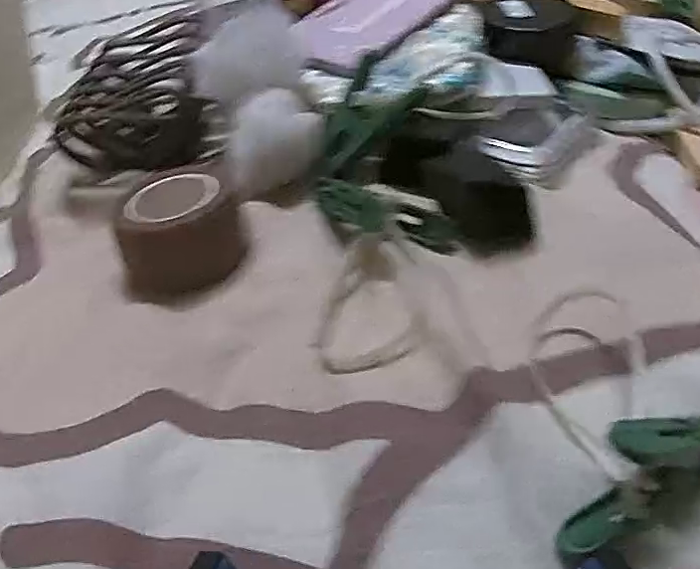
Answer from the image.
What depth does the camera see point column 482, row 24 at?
26.9 centimeters.
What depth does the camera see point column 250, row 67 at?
22.7 centimeters.
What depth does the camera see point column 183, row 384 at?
15.9 centimeters.
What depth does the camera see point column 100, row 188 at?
23.3 centimeters.
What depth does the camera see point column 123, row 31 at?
42.6 centimeters.
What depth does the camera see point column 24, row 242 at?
21.7 centimeters.
